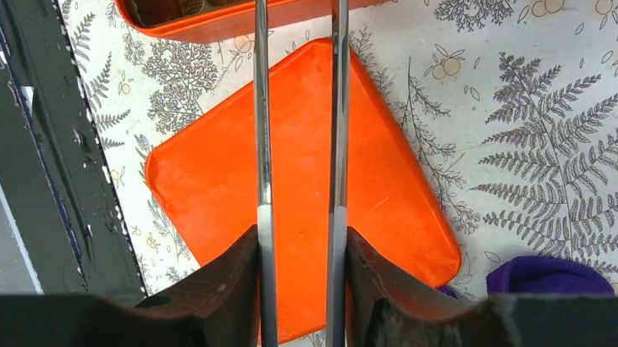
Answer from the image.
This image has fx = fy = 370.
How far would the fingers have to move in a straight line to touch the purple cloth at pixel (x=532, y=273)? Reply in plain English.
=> It measures 17.5 centimetres.
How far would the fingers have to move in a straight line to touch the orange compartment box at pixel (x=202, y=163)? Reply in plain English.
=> It measures 14.8 centimetres.
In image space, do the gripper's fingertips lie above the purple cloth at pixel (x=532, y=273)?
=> Yes.
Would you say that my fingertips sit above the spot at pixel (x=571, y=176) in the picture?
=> No.
